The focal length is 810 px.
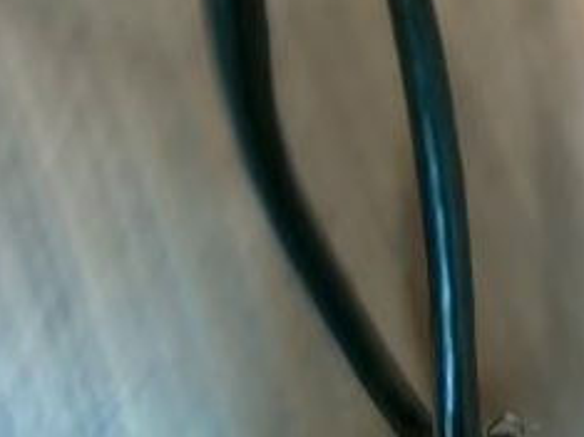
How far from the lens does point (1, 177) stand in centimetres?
11.6

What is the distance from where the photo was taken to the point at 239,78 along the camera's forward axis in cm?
11.2

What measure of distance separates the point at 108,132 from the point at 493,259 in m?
0.055

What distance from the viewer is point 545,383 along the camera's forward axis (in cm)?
10.7

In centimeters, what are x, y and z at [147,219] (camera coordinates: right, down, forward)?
(-1.8, 0.0, 11.4)

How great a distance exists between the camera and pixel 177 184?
11.4 cm

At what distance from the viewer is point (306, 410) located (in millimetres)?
110

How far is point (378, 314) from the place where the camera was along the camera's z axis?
0.360ft

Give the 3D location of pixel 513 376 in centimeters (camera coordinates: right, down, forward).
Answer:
(3.0, 2.2, 10.8)

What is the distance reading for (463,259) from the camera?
10.6 centimetres

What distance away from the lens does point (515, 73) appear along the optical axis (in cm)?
11.2

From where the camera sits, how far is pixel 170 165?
114mm

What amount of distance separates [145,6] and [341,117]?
31mm

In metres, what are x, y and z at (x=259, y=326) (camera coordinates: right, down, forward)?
(-0.004, 0.014, 0.111)

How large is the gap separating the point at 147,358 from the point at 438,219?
1.64 inches

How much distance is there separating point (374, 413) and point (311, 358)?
1.1 centimetres

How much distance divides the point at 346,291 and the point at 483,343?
0.020 meters

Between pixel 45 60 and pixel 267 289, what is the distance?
0.043m
